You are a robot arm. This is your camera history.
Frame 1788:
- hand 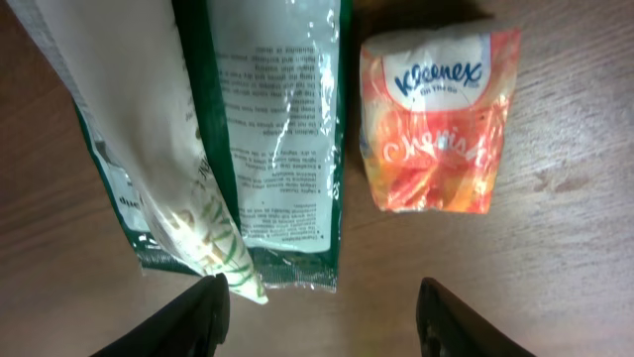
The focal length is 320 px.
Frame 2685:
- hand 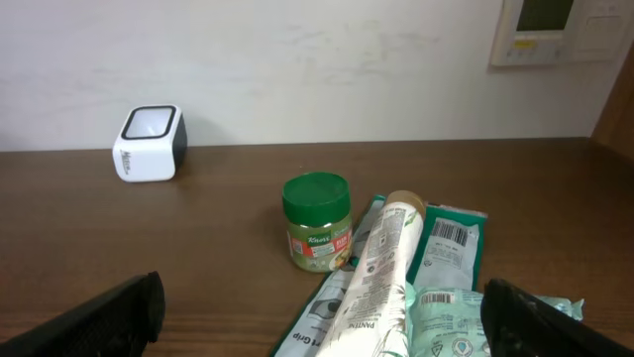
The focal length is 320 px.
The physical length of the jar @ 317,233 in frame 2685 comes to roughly 9.8 centimeters.
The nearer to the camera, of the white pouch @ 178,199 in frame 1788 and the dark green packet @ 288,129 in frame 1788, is the white pouch.
